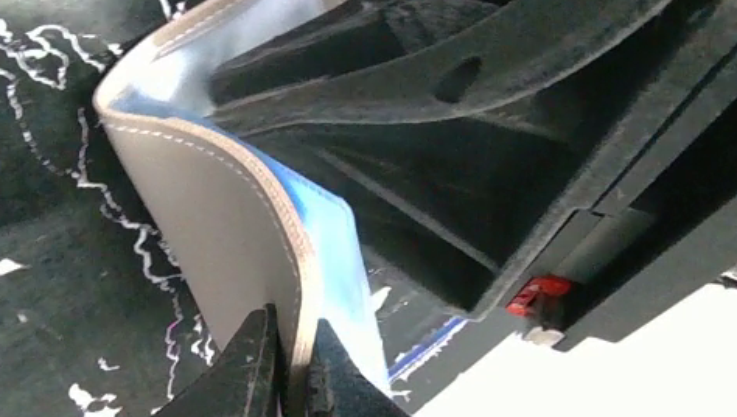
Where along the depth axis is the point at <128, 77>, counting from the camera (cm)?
15.3 cm
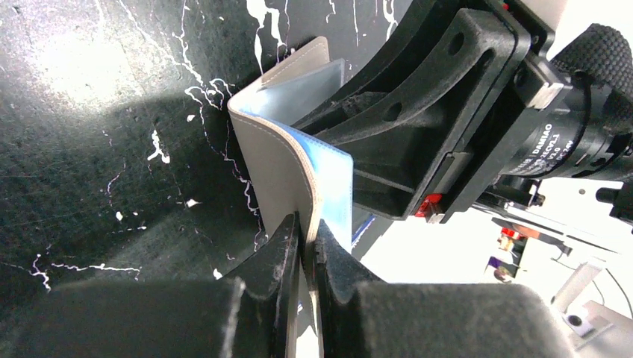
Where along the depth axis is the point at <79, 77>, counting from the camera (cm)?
10.4 cm
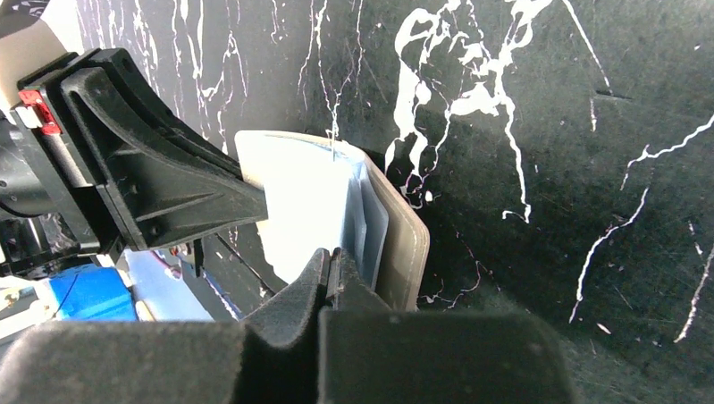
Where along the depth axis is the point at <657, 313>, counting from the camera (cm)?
11.8 cm
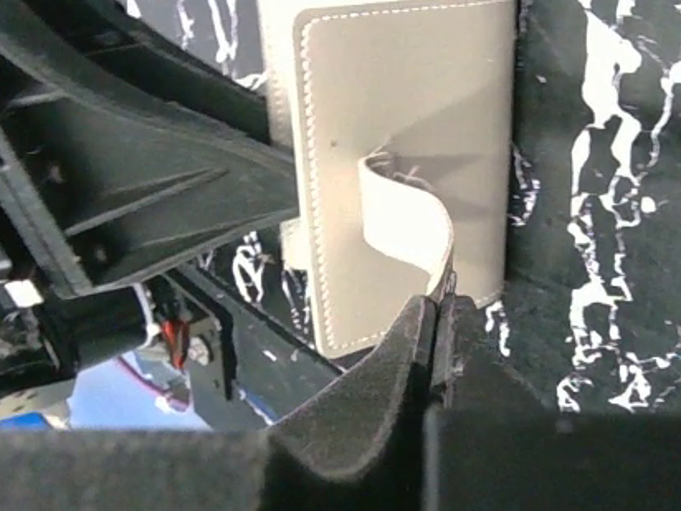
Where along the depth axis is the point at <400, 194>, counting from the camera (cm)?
19.2 cm
